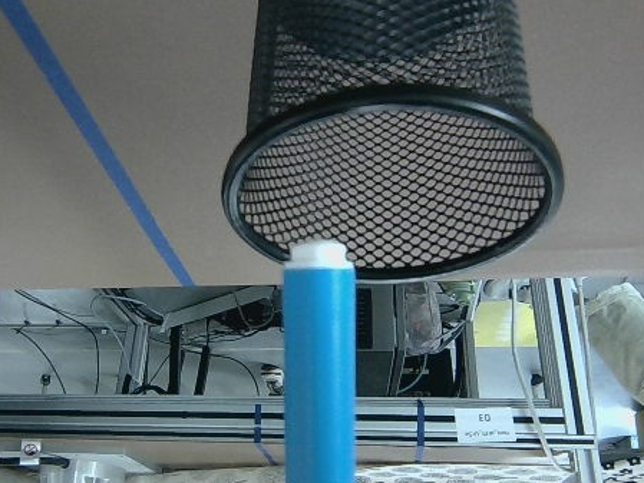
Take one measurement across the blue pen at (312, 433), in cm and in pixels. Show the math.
True size ≈ 1.3 cm
Edges: (284, 433), (354, 433)
Size in the image = 354 - 284 = 70 px
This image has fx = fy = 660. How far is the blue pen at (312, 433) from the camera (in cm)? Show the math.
Depth = focal length · true size / size in the image = 660 · 1.3 / 70 = 12.3 cm
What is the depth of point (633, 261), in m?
0.382
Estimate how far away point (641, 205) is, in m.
0.333
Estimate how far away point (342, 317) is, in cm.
11.9
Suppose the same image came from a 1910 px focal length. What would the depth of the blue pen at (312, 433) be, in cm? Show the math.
Depth = focal length · true size / size in the image = 1910 · 1.3 / 70 = 35.5 cm
